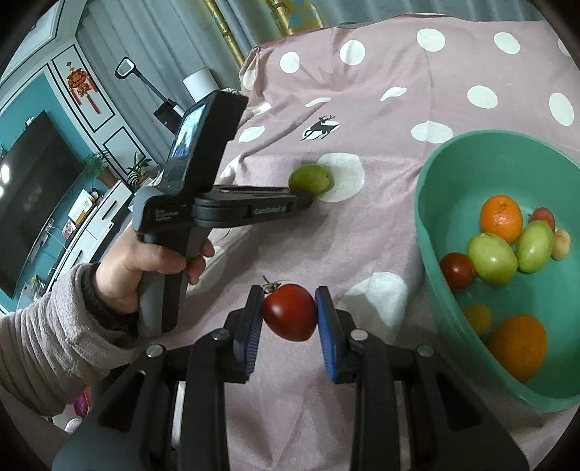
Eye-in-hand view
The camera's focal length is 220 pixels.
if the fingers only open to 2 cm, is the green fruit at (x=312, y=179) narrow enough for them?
no
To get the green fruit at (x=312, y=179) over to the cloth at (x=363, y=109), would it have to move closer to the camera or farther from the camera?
farther
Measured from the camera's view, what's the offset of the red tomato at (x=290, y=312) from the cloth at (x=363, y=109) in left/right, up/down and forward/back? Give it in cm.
left by 14.2 cm, then down by 29.0 cm, then back by 27.0 cm
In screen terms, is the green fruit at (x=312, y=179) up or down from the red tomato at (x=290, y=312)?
up
